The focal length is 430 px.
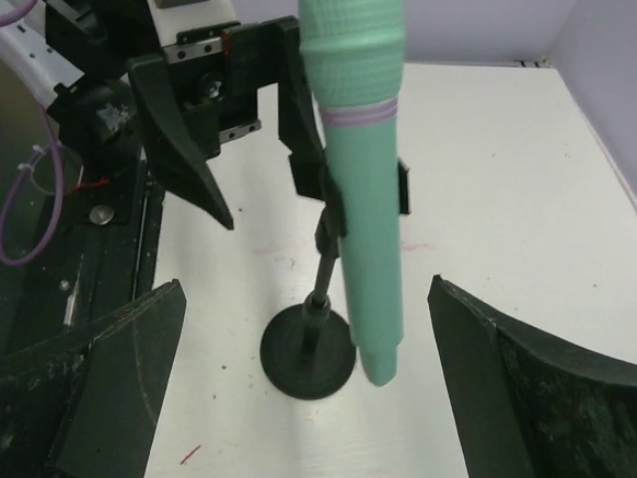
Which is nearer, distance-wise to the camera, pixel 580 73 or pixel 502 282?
pixel 502 282

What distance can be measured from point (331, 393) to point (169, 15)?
38.3 centimetres

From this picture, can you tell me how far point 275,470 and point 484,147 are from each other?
559 mm

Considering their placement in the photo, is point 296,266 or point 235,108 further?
point 296,266

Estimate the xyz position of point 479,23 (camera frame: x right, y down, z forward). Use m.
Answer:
(0.303, -0.405, 0.792)

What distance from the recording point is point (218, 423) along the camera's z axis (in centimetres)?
44.8

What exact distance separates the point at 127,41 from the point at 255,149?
29.3 cm

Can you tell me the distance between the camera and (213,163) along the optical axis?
24.61 inches

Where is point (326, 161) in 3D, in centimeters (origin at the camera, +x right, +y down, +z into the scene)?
(0.4, -3.7, 20.7)

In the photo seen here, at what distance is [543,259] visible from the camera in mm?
588

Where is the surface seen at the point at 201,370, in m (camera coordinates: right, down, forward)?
(-0.128, 0.144, 0.474)

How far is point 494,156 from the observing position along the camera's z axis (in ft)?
2.238

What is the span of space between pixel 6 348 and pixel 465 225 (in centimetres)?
58.3

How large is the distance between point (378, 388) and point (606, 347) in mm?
301

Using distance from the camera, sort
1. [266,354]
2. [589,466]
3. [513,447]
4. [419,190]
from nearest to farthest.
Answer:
[589,466]
[513,447]
[266,354]
[419,190]

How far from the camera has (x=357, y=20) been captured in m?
0.161

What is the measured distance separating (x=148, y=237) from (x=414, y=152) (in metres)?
0.410

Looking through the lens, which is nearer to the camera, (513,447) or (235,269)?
(513,447)

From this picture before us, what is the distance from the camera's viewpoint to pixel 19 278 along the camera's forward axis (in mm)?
508

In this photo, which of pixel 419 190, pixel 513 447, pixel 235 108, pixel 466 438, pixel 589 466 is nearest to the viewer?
pixel 589 466

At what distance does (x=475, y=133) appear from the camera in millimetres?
705

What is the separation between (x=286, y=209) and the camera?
59.5cm

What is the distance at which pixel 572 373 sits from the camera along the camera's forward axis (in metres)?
0.069
